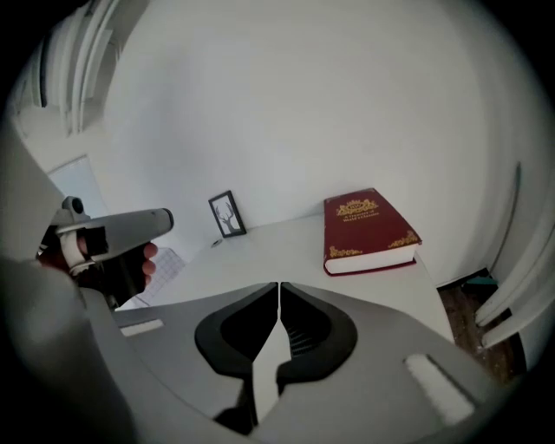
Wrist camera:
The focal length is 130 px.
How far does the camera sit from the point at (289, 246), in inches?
It's roughly 15.7 inches from the lens.
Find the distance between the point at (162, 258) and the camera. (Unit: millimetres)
Estimated at 1102 millimetres.
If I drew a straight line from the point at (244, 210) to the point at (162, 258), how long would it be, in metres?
The distance is about 1.279 metres.
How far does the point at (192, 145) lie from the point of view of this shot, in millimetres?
The camera is 495 millimetres from the point at (192, 145).
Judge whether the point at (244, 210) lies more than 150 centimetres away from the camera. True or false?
False.
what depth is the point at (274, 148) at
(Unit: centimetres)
42.3 centimetres.
